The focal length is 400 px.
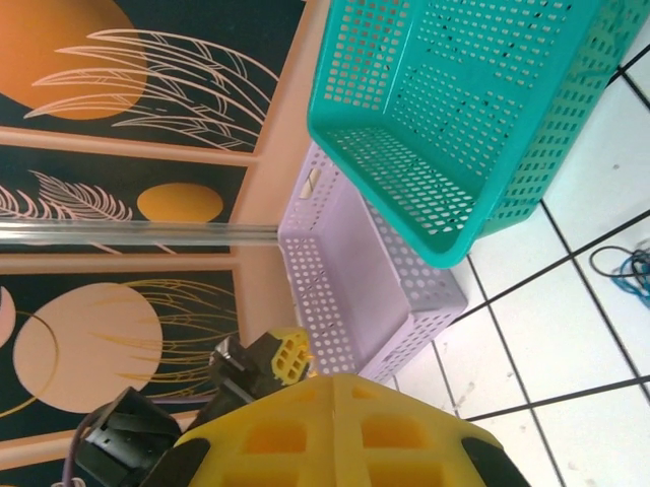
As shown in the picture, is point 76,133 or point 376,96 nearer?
point 376,96

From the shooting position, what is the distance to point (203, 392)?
0.813 m

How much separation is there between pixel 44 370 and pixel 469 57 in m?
0.850

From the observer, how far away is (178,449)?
2.43 inches

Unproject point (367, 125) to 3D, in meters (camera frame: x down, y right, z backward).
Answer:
(-0.169, 0.058, -0.552)

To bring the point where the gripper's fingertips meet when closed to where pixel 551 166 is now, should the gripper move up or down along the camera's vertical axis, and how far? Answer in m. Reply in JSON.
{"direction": "up", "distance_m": 0.099}

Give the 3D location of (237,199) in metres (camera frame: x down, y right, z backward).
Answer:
(-0.109, -0.197, -0.905)

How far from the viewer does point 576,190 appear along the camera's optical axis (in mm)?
321

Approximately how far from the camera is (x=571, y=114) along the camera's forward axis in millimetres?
286

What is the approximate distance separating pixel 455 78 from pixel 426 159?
92 mm

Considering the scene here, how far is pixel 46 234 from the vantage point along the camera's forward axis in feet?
2.720

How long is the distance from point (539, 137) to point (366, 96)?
1.023 ft

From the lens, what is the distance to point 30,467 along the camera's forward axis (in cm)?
65.7

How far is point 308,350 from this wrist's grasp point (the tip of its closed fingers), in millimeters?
351

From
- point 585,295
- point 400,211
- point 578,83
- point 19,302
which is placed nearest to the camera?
point 578,83

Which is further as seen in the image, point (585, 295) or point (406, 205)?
point (406, 205)

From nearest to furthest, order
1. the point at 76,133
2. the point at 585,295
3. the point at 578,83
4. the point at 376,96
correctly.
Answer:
the point at 578,83
the point at 585,295
the point at 376,96
the point at 76,133

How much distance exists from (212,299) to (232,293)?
0.155ft

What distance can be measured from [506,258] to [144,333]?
2.371 ft

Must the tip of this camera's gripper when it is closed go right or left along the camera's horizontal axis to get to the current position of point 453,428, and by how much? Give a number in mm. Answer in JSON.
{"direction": "right", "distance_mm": 19}

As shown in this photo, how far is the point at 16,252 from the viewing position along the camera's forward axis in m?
0.805

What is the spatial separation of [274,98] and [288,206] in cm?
18.3

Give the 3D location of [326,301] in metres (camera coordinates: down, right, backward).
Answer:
(0.090, 0.003, -0.669)

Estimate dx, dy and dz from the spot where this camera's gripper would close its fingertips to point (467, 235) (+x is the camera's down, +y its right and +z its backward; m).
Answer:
(-0.043, 0.101, -0.194)

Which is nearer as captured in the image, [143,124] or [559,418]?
[559,418]

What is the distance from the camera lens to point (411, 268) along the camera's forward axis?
424 mm

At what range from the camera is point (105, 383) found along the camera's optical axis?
2.479ft
